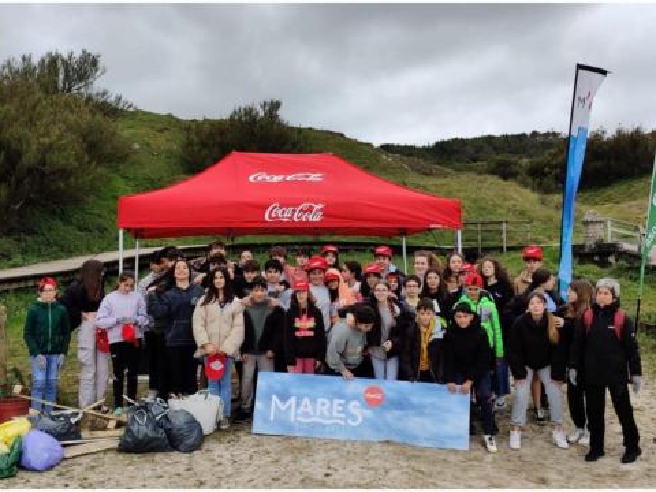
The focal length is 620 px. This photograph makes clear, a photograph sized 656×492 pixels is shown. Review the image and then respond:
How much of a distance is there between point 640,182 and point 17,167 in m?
35.2

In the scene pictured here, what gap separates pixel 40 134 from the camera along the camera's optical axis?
20276 mm

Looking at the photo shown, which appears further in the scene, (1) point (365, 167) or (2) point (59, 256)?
(1) point (365, 167)

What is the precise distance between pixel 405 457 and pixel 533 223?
23207mm

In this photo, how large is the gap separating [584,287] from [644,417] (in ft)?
7.14

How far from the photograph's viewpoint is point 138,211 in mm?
7687

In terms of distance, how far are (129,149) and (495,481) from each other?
26.9 meters

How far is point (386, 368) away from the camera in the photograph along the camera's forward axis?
606cm

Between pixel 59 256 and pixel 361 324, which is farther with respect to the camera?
pixel 59 256

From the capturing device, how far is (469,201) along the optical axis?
3008 cm

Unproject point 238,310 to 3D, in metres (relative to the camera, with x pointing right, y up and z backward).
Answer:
(-0.88, -0.64, -6.08)

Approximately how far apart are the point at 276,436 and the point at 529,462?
224 centimetres

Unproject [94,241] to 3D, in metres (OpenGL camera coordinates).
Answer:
(-8.14, 0.17, -21.59)

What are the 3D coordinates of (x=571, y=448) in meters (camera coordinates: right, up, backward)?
(2.22, -1.85, -5.73)

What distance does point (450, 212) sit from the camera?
821 centimetres

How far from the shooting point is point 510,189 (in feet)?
114

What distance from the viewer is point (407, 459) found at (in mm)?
5291

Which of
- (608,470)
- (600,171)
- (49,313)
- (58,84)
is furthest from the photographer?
(600,171)

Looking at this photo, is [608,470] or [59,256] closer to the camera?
[608,470]

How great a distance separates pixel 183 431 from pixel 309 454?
1121 millimetres

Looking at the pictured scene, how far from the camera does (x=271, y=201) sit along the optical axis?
25.6 ft

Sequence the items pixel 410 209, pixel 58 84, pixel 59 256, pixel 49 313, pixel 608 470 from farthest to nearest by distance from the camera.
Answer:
pixel 58 84 > pixel 59 256 > pixel 410 209 > pixel 49 313 > pixel 608 470

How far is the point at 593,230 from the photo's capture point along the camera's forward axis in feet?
65.1
